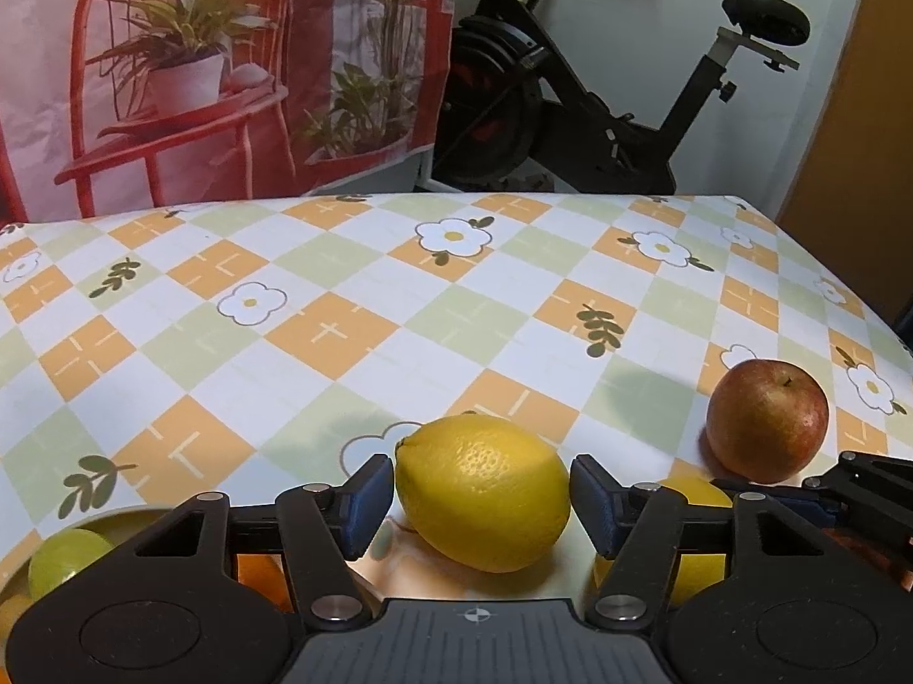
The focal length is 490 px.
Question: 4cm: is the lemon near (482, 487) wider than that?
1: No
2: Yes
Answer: 2: Yes

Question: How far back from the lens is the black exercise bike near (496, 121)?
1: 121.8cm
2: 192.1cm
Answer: 1: 121.8cm

